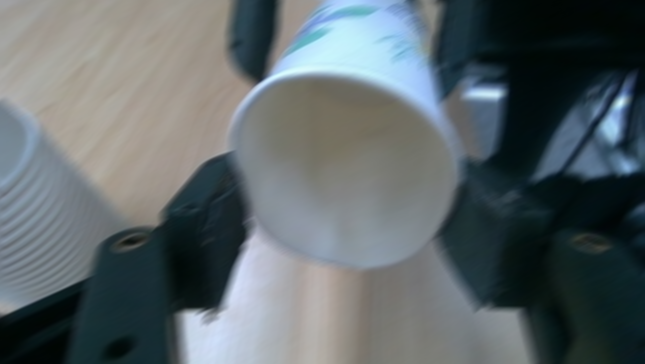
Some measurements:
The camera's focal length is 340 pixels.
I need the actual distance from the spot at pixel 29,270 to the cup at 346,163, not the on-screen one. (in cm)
Best guess: 16.4cm.
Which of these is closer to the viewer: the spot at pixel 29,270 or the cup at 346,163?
Going with the cup at 346,163.
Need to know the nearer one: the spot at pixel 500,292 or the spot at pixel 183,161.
The spot at pixel 500,292, I think.
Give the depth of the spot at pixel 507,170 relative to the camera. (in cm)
Depth: 47.3cm.
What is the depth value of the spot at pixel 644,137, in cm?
108.0cm, roughly.
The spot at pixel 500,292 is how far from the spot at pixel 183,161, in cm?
Roughly 25.0cm.
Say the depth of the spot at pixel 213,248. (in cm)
Roughly 7.2cm from the viewpoint.
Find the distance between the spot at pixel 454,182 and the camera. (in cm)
The depth is 8.1cm.
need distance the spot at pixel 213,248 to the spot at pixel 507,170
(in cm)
About 48.9cm, straight-line.
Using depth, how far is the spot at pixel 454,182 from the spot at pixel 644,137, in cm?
Close to 140.5cm.
